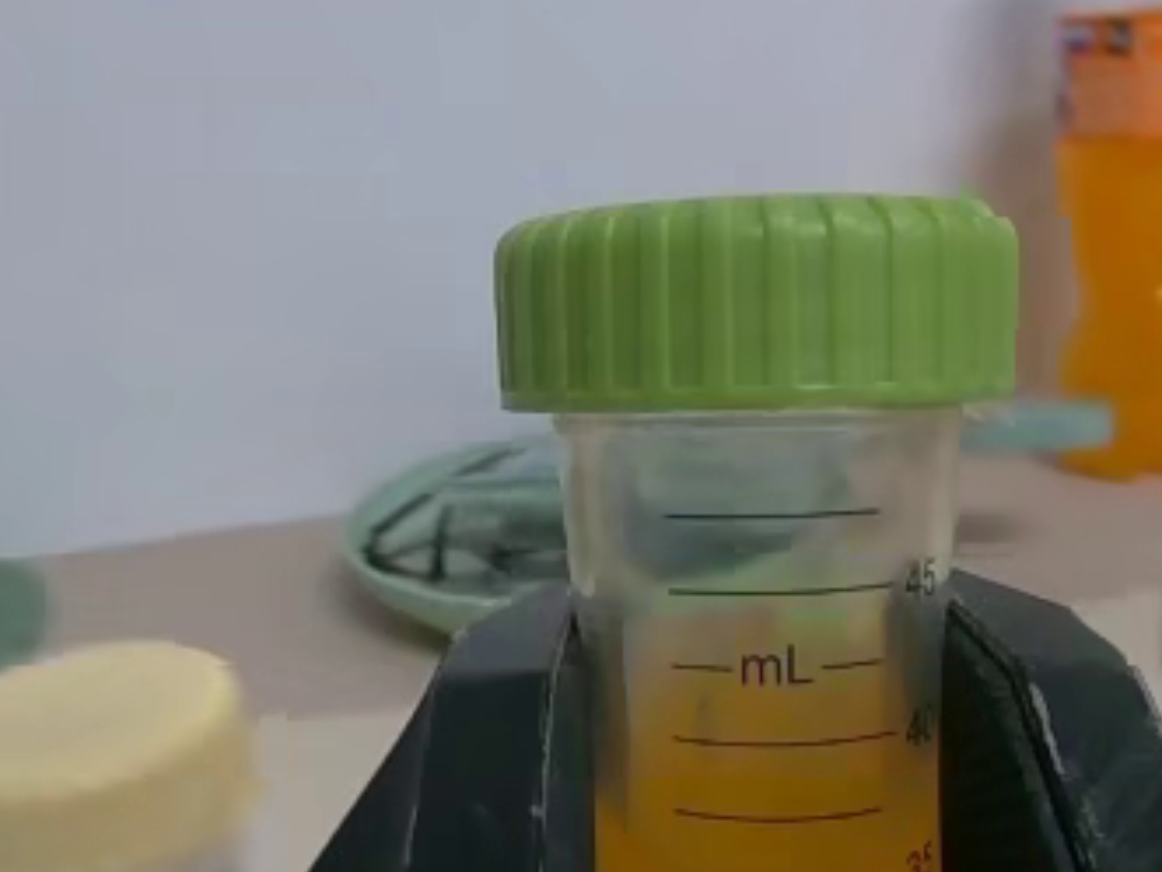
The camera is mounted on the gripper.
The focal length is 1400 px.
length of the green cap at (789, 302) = 3.3 cm
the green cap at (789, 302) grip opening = 1.2 cm
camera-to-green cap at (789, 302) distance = 7.9 cm
